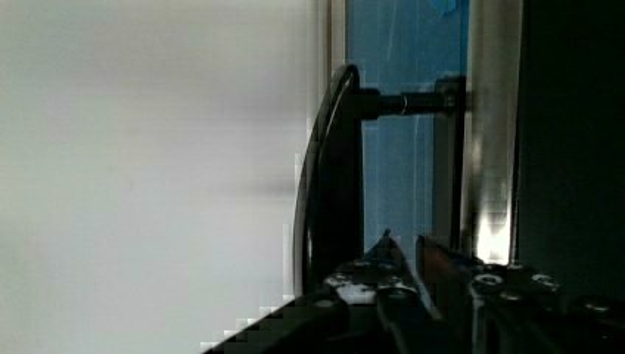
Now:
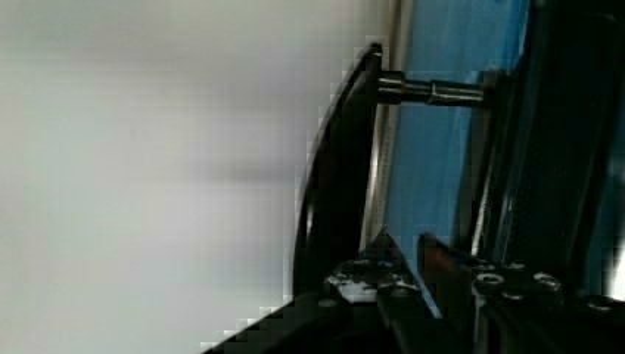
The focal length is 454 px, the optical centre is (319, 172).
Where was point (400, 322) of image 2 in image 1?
on the gripper
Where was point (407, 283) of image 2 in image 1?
on the gripper
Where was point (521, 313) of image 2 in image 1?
on the gripper
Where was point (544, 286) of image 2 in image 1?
on the gripper
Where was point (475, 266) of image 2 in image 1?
on the gripper
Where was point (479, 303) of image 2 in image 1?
on the gripper
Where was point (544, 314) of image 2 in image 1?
on the gripper
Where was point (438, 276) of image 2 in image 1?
on the gripper
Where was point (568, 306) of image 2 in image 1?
on the gripper
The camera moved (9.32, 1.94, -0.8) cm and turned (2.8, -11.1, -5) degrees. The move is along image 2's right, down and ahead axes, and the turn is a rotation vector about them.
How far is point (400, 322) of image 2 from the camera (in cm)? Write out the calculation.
In image 1: it moves with the camera, so can't triangulate
Estimated depth ~ 9.1 cm
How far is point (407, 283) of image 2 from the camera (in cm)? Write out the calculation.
In image 1: it moves with the camera, so can't triangulate
Estimated depth ~ 12.2 cm
